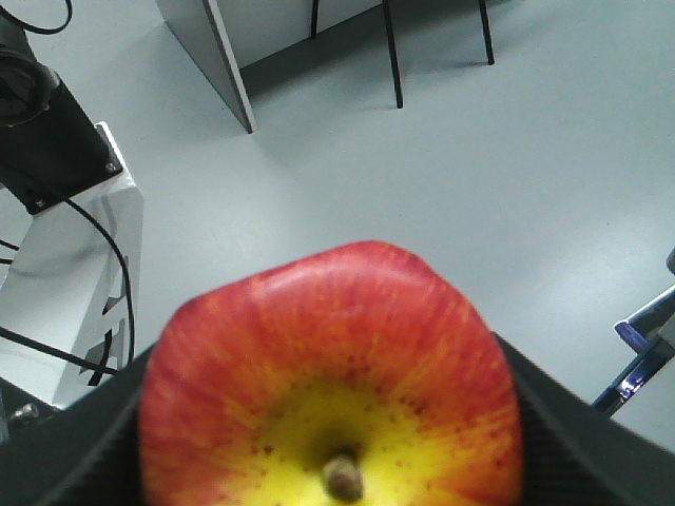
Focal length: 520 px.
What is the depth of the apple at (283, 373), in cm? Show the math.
Physical span ≈ 6.3 cm
Opposite edges: (147, 373), (509, 373)
Apparent span = 509 − 147 = 362 px
Depth = focal length × physical span / apparent span = 520 × 6.3 / 362 = 9.0 cm
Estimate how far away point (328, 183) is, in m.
1.510
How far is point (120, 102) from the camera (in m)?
1.830
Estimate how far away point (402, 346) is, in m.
0.088
